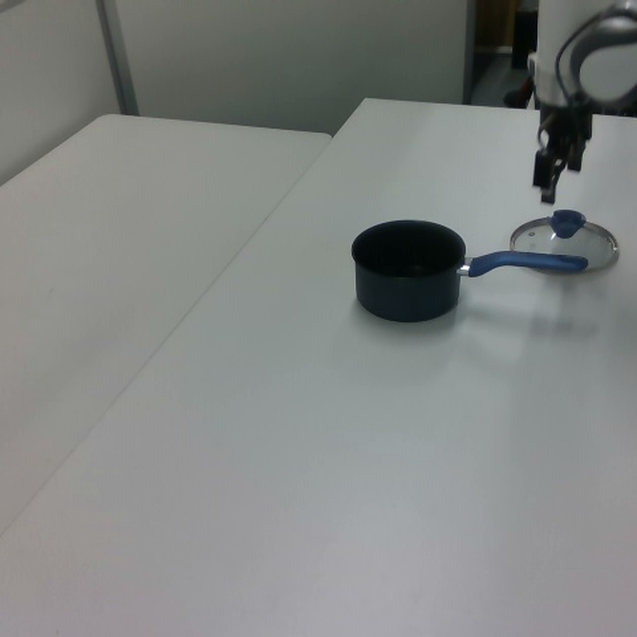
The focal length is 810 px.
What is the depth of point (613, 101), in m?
1.01
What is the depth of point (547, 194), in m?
1.25
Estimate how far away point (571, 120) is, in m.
1.17
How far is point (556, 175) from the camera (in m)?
1.23
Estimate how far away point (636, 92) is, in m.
1.00
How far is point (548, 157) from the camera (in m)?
1.19
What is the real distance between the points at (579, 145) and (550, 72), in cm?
16.9
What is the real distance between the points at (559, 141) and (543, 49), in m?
0.14
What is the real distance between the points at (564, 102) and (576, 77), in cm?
12.5
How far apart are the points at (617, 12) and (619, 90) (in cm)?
10.7
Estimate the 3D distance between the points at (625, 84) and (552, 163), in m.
0.22
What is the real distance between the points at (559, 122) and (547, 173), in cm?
7.4
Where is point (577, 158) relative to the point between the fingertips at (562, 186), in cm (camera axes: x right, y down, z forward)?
2.6, -4.5, 0.0
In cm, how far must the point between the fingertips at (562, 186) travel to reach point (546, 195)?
6.0
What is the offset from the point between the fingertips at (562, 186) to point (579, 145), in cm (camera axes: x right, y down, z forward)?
1.4, -5.7, -4.2
